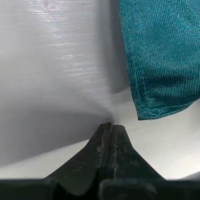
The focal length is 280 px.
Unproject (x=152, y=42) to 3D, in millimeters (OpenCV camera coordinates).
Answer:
(24, -26, 125)

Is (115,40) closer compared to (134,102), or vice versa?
(115,40)

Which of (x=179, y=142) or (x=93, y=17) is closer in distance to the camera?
(x=93, y=17)

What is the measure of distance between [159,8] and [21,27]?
59 millimetres

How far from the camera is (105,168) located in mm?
85

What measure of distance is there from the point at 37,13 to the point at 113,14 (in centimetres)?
3.1

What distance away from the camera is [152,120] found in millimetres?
165

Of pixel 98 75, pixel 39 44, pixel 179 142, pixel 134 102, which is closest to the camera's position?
pixel 39 44

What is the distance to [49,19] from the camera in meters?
0.105

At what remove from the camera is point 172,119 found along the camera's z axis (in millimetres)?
173

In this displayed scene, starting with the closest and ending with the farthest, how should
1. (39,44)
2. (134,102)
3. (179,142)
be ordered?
(39,44), (134,102), (179,142)

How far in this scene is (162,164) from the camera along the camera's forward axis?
19.9 centimetres

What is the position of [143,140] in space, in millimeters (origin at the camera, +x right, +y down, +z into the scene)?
(27, 26, 173)

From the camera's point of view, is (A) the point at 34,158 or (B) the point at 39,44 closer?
(B) the point at 39,44

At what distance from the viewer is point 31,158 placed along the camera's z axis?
0.144m

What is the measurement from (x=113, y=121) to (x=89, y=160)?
62 millimetres

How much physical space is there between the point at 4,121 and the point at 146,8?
0.079m

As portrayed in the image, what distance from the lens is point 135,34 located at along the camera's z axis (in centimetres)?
12.1

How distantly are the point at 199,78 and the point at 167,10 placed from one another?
0.128 ft

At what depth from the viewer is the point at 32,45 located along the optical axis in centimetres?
10.9

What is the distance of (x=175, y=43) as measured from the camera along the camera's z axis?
12.9cm

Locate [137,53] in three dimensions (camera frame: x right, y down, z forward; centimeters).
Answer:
(1.7, -2.1, 12.6)

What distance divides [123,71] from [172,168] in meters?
0.108
